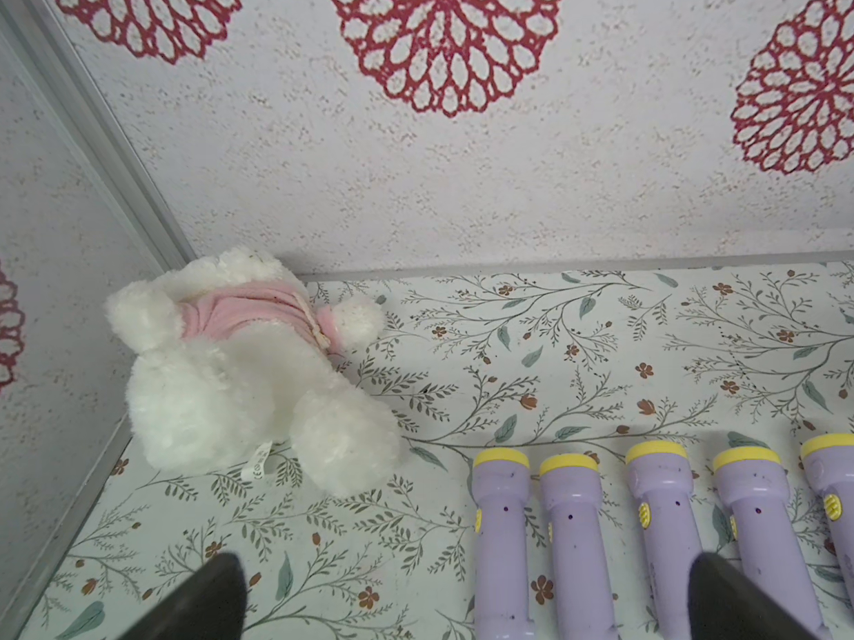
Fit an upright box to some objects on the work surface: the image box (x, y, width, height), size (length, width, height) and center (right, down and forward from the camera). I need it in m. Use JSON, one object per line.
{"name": "white plush toy", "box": [106, 248, 297, 248], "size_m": [0.243, 0.188, 0.182], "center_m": [-0.133, 0.030, 0.396]}

